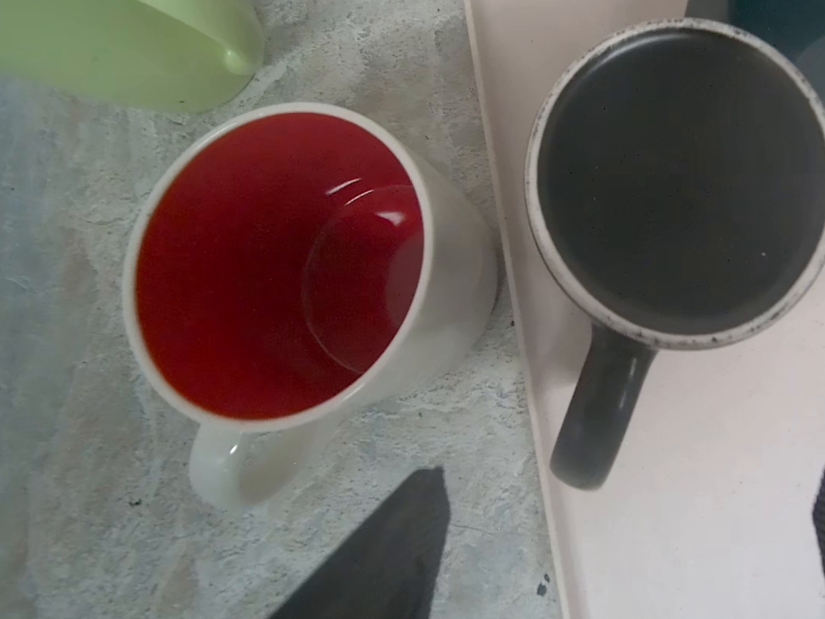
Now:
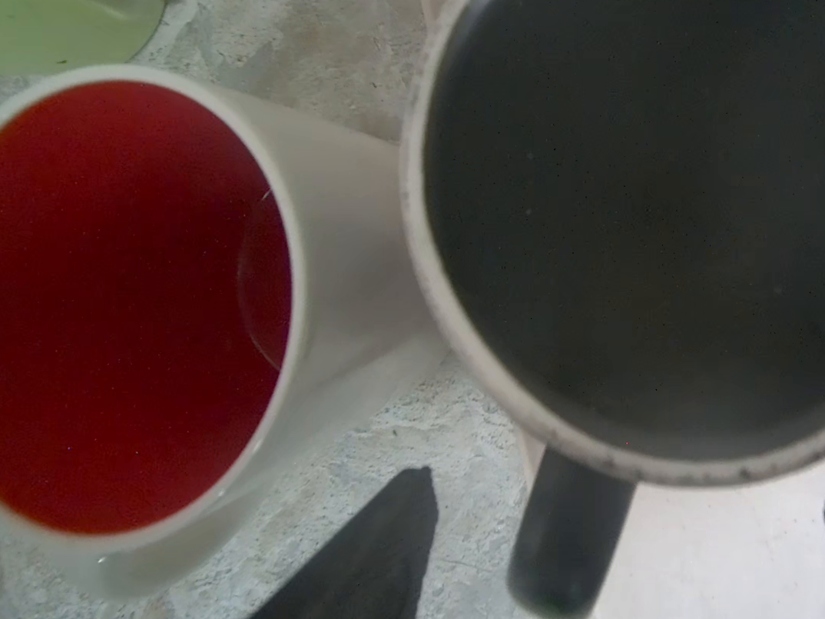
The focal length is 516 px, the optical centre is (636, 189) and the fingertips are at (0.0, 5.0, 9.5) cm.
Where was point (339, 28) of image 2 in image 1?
[401, 94]
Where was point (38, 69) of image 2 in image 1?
[158, 105]
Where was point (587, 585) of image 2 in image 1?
[605, 454]
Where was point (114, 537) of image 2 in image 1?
[247, 423]
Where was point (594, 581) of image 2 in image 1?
[609, 454]
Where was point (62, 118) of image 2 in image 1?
[266, 135]
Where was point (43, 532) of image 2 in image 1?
[196, 410]
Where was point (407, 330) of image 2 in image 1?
[462, 309]
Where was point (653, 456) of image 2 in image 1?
[664, 332]
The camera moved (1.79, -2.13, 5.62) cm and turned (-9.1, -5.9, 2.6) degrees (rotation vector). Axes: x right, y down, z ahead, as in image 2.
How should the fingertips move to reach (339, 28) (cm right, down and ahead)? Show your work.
Same point in image 1: (401, 94)
Lens distortion: small
Without the rotation = (401, 94) rotated by (9.1, 5.9, -2.6) degrees = (449, 22)
Disparity in x = 449 - 339 = 110 px
Pixels from centre = 449 - 636 = -187 px
Depth = (focal length × move right - pixels from centre × move ahead) / disparity = (516 × 1.79 - (-187) × 5.62) / 110 = (923.64 - (-1050.94)) / 110 = 1974.58 / 110 = 18.0 cm
Right of the camera ≈ -10.4 cm
Down from the camera ≈ -5.2 cm
Offset = (right, down, depth) - fingertips = (-10.4, -5.2, 18.0) - (0.0, 5.0, 9.5) = (-10.4, -10.2, 8.5) cm
Between the fingers? no
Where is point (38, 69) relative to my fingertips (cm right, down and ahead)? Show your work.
Same point in image 1: (158, 105)
Lens distortion: small
Without the rotation = (158, 105) rotated by (9.1, 5.9, -2.6) degrees = (230, 49)
Disparity in x = 230 - 38 = 192 px
Pixels from centre = 230 - 636 = -406 px
Depth = (focal length × move right - pixels from centre × move ahead) / disparity = (516 × 1.79 - (-406) × 5.62) / 192 = (923.64 - (-2281.72)) / 192 = 3205.36 / 192 = 16.7 cm
Right of the camera ≈ -19.4 cm
Down from the camera ≈ -3.7 cm
Offset = (right, down, depth) - fingertips = (-19.4, -3.7, 16.7) - (0.0, 5.0, 9.5) = (-19.4, -8.7, 7.2) cm
Between the fingers? no
